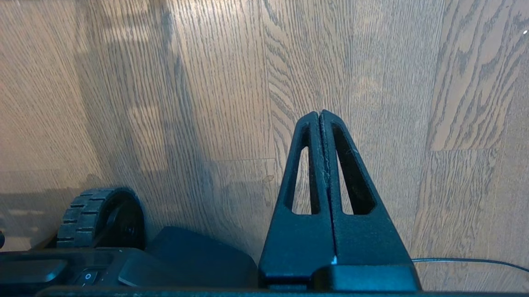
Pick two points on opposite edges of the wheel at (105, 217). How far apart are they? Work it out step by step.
Physical size ≈ 12.7 cm
Opposite edges: (63, 217), (143, 217)
Apparent size = 143 − 63 = 80 px
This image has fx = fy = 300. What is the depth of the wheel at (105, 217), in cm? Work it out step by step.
Depth = focal length × physical size ÷ apparent size = 300 × 12.7 ÷ 80 = 47.6 cm
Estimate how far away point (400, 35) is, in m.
0.411
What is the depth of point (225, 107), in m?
0.460
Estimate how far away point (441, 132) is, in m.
0.469
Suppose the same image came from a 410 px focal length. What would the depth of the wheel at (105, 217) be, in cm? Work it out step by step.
Depth = focal length × physical size ÷ apparent size = 410 × 12.7 ÷ 80 = 65.1 cm
